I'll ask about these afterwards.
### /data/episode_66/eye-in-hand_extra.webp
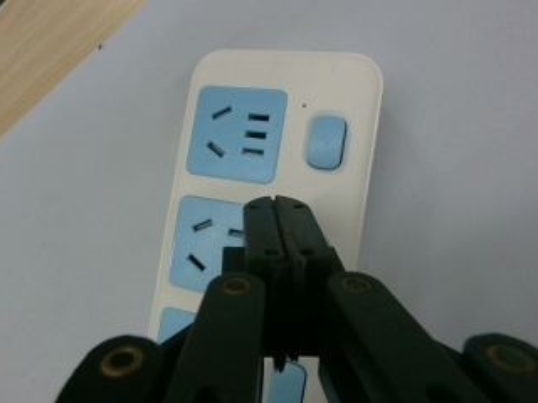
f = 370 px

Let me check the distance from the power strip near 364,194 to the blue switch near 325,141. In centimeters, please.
~2.2 cm
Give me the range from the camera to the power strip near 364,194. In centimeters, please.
12.2 cm or so.
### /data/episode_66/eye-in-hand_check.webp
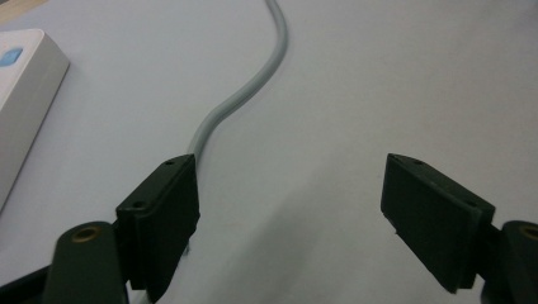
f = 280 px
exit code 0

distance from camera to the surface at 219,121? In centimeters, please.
Close to 18.4 cm.
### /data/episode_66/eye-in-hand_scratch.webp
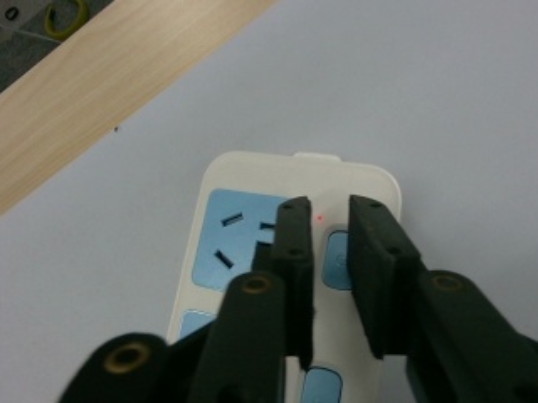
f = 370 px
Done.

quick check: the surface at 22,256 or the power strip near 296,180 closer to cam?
The power strip near 296,180 is closest.
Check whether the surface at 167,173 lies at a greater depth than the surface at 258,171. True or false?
true
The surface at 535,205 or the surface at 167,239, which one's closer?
The surface at 535,205 is nearer the lens.
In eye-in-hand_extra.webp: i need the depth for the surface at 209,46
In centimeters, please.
Somewhere near 17.2 cm.
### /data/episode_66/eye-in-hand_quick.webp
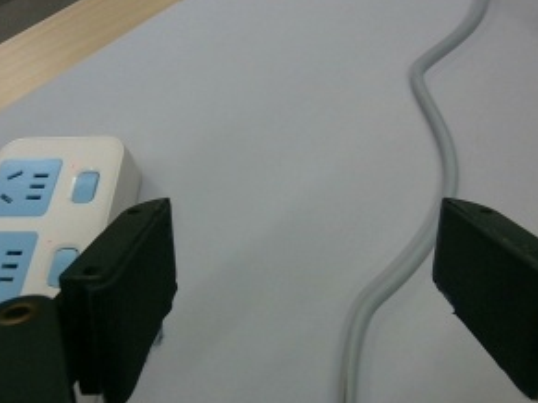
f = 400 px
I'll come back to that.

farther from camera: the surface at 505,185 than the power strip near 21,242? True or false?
true
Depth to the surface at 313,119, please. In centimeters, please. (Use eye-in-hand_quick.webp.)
Approximately 25.2 cm.
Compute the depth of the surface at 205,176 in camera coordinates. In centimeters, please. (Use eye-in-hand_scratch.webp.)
I'd say 13.6 cm.
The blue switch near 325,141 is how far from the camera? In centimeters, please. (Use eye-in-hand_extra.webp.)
Approximately 12.6 cm.
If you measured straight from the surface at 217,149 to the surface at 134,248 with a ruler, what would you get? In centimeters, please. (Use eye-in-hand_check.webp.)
roughly 10.8 cm
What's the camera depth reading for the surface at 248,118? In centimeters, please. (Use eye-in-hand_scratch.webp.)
Estimated at 17.0 cm.
